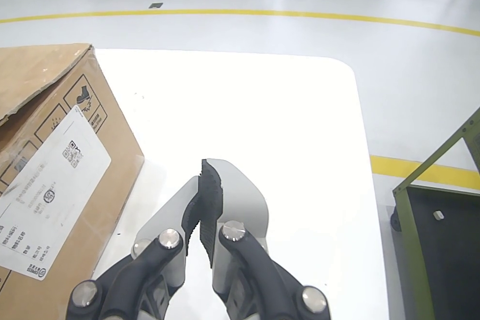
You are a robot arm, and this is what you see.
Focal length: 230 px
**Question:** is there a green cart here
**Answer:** yes

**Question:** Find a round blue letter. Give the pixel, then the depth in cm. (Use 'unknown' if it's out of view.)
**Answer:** unknown

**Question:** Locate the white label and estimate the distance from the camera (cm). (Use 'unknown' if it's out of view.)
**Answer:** (x=40, y=203), 17.3 centimetres

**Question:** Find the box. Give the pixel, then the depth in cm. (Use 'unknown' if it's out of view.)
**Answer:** (x=15, y=203), 15.3 centimetres

